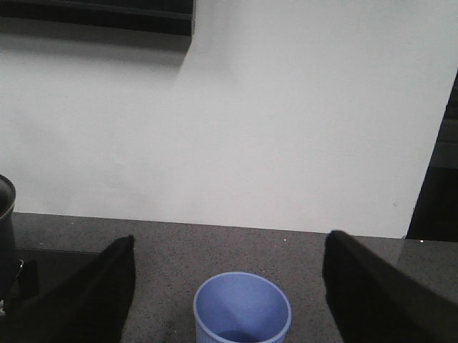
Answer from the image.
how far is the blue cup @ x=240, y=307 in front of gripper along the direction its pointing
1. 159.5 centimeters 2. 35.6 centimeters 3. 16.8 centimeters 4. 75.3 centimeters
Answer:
3
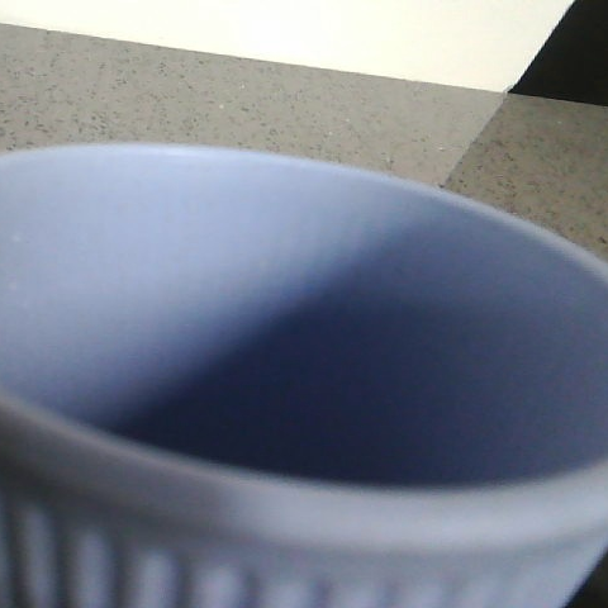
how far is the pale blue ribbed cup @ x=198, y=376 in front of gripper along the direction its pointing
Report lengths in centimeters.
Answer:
0.7 centimeters
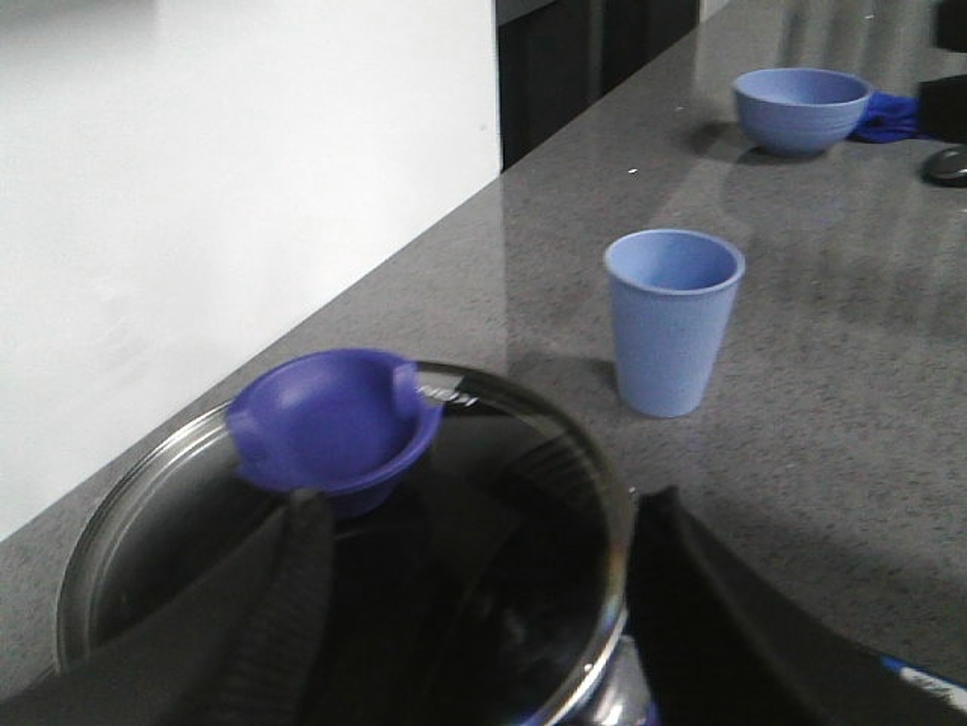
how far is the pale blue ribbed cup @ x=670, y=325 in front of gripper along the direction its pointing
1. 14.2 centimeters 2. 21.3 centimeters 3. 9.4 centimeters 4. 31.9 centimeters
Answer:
4
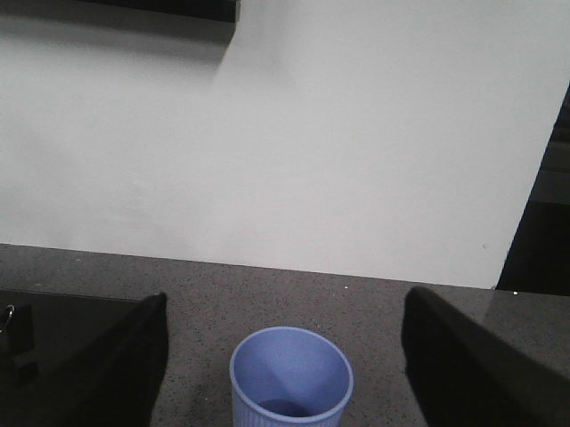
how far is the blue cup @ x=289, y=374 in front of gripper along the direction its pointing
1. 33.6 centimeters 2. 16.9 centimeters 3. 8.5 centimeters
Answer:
2
